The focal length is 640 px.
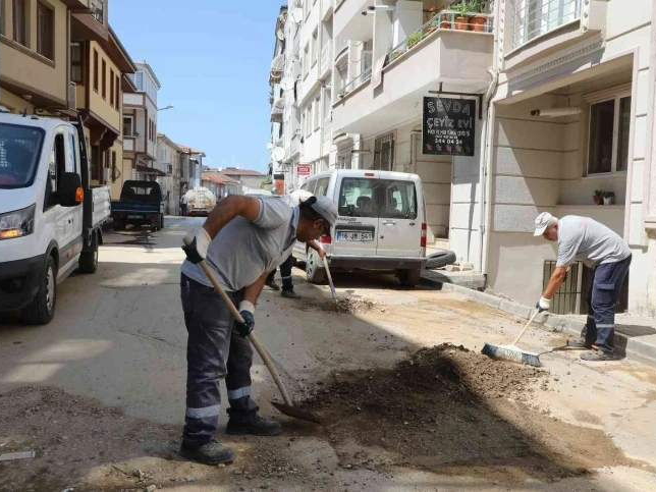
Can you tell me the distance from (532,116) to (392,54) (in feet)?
15.1

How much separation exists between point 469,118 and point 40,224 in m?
9.25

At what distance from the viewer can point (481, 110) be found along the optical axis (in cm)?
1303

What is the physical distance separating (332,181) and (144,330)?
16.1ft

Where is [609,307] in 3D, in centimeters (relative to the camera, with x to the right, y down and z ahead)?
(289, 63, 651)

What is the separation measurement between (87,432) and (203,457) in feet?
2.96

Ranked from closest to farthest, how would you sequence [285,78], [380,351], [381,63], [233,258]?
[233,258] < [380,351] < [381,63] < [285,78]

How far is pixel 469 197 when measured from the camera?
13415mm

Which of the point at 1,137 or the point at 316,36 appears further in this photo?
the point at 316,36

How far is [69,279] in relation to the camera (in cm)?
986

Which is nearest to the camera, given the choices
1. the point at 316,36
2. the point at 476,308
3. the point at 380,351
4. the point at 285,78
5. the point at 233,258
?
the point at 233,258

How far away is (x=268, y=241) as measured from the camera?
11.9 ft

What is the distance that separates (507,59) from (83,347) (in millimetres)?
9446

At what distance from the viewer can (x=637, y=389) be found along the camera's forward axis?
5.50 m

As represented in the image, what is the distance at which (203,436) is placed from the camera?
11.4 ft

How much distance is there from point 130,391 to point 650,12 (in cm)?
803

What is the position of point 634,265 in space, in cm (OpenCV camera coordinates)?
(420, 26, 871)

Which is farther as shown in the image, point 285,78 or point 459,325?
point 285,78

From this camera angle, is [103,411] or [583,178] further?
[583,178]

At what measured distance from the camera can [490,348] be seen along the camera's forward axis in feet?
20.1

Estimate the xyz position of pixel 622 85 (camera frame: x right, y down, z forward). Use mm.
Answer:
(5051, -2757, 10882)

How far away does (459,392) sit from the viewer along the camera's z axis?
5046 mm

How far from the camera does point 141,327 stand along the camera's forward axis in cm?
679
